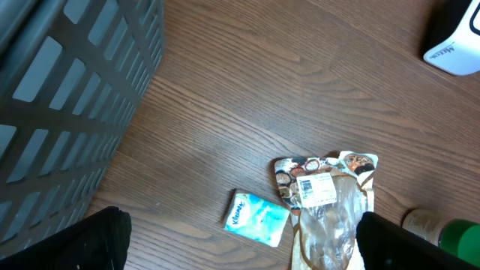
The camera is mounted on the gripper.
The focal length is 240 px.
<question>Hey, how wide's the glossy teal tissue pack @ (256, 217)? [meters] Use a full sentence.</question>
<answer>The glossy teal tissue pack @ (256, 217) measures 0.052 m across.</answer>
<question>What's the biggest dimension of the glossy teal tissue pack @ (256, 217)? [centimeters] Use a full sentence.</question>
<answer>The longest visible dimension of the glossy teal tissue pack @ (256, 217) is 7.6 cm.</answer>
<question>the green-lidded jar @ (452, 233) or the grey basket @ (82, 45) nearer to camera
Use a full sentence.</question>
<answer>Comparing the green-lidded jar @ (452, 233) with the grey basket @ (82, 45), the nearer to the camera is the grey basket.</answer>
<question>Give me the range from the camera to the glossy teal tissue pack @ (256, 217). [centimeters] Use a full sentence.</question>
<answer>The glossy teal tissue pack @ (256, 217) sits 30.9 cm from the camera.</answer>
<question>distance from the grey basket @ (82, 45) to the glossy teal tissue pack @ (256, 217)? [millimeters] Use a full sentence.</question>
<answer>As the crow flies, the grey basket @ (82, 45) to the glossy teal tissue pack @ (256, 217) is 259 mm.</answer>
